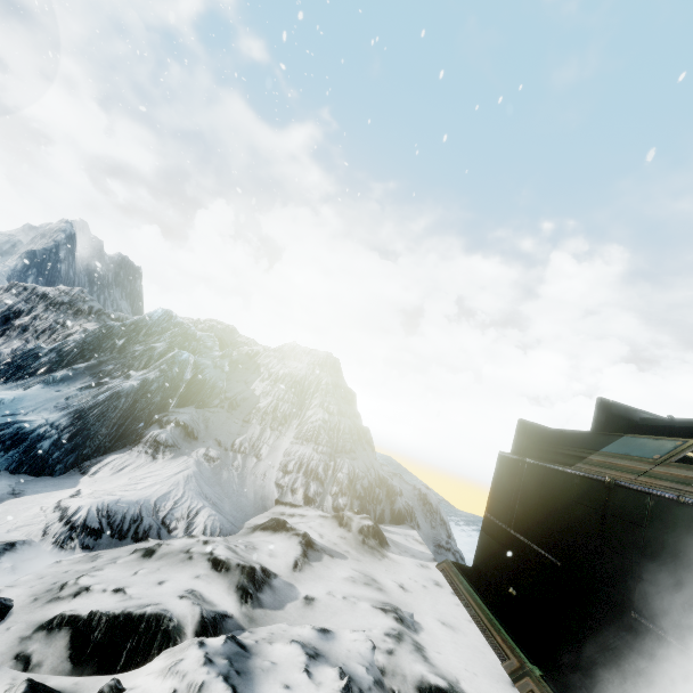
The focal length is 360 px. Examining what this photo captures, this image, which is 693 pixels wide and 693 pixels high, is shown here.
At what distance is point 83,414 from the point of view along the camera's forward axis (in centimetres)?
954

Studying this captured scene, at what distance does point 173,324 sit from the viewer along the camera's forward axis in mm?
14574

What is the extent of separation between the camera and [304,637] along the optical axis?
4.36m

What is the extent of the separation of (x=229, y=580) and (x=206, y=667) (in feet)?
6.21

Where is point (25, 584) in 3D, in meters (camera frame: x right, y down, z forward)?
(-4.32, 3.22, 4.91)

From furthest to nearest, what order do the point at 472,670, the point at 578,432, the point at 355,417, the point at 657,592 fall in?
the point at 355,417
the point at 578,432
the point at 472,670
the point at 657,592

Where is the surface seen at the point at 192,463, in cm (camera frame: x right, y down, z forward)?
(-404, 308, 954)

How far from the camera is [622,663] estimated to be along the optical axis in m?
4.21

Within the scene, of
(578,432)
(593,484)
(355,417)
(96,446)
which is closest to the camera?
(593,484)

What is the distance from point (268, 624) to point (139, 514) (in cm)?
387

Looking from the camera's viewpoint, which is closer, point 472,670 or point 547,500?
point 472,670

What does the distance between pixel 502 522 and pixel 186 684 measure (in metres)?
6.60

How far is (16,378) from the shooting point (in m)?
10.8

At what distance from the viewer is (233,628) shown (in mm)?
4309

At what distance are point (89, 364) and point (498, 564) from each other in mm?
12822

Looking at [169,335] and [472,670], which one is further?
[169,335]

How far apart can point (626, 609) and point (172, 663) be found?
5.07m

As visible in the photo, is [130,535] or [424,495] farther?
[424,495]

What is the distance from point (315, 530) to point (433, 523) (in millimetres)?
6892

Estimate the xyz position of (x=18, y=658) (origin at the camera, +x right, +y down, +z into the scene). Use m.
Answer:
(-3.24, 3.09, 3.60)

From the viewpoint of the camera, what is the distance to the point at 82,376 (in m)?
11.3

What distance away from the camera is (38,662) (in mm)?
3575

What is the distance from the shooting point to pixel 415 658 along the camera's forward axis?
14.6 ft
